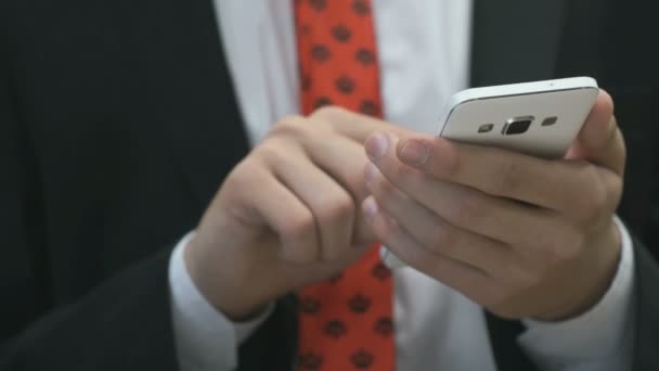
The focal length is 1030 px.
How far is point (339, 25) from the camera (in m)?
0.693
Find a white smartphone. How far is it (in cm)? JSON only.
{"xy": [517, 118], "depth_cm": 47.7}
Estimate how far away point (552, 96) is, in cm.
46.7
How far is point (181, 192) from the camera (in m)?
0.695
